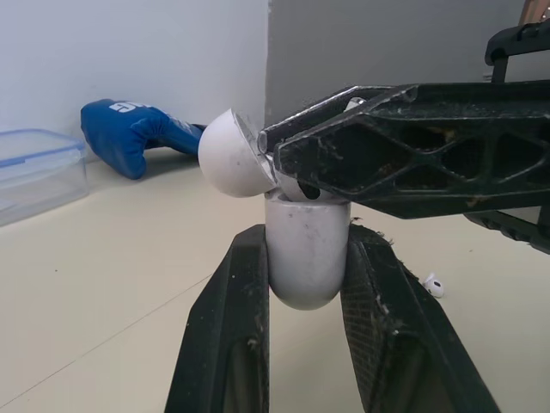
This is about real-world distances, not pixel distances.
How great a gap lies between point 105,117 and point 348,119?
511 millimetres

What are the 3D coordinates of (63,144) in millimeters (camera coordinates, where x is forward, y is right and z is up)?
(445, -283, 85)

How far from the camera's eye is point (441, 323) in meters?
0.06

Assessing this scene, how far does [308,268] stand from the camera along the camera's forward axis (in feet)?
0.25

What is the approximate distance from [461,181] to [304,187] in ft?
0.10

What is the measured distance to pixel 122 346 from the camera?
0.24 metres

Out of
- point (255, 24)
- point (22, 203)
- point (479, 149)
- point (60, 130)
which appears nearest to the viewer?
point (479, 149)

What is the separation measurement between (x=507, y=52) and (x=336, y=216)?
0.07 m

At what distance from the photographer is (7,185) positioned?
0.37m

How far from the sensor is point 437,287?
28.9 centimetres

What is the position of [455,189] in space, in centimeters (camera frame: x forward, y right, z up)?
(6.4, 3.5, 0.3)

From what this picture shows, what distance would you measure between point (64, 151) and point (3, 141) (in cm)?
8.9

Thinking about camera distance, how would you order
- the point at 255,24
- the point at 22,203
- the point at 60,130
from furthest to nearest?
the point at 255,24 > the point at 60,130 > the point at 22,203

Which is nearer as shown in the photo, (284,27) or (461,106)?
(461,106)

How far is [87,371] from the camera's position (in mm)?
217

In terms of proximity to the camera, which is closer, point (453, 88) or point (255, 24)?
point (453, 88)

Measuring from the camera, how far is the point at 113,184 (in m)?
0.51

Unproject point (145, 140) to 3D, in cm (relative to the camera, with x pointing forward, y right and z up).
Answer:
(49.6, -19.1, 9.9)

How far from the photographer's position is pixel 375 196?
0.07 meters

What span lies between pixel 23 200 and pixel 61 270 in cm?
14.0

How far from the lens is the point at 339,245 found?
0.251 ft

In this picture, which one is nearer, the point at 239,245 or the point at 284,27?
the point at 239,245
